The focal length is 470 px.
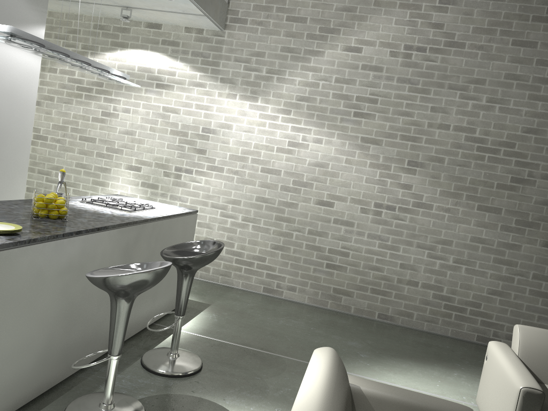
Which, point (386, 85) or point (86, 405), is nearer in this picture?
point (86, 405)

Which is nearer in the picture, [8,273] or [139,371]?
[8,273]

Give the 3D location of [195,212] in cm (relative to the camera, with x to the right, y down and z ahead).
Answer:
(-77, 7, 466)

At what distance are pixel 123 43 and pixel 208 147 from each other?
1.71 meters

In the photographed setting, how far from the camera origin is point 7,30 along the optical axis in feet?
9.46

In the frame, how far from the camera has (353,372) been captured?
3.87 metres

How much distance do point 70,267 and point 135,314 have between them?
1.09 metres

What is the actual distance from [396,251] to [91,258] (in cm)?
341

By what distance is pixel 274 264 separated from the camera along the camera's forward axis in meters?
5.61

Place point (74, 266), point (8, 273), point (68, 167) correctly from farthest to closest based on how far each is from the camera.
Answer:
point (68, 167)
point (74, 266)
point (8, 273)

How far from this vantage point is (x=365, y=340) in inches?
184

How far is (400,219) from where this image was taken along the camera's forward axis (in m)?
5.28

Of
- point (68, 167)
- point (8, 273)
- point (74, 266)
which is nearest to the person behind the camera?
point (8, 273)

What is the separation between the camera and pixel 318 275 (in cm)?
551

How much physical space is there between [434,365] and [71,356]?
10.2 ft

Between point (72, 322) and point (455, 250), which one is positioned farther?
point (455, 250)

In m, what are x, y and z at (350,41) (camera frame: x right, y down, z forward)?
(0.85, -1.83, 5.29)

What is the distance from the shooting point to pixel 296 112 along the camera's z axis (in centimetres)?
546

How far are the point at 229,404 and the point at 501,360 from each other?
6.06ft

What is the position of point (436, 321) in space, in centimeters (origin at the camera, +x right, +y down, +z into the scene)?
(180, 129, 526)

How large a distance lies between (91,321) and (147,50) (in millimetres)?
3782

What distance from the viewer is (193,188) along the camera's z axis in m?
5.78

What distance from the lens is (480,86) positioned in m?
5.03
